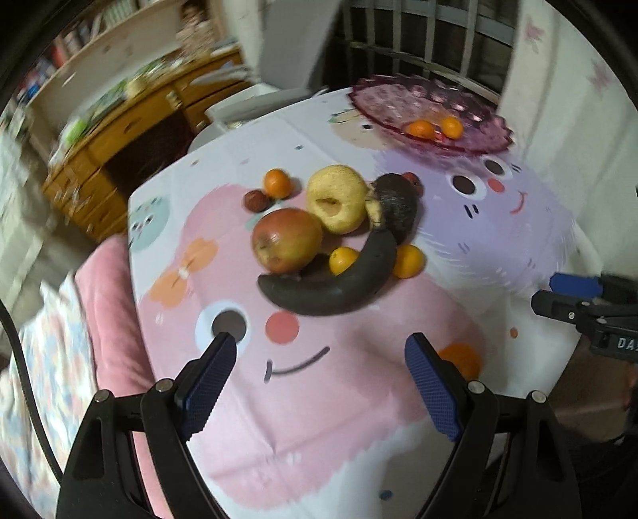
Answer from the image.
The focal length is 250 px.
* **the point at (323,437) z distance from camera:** 19 cm.
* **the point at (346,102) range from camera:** 42 cm.
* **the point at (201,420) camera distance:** 7 cm.
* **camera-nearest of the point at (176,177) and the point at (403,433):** The point at (403,433).
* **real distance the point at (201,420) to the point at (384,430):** 18 cm.
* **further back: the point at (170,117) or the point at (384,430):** The point at (170,117).
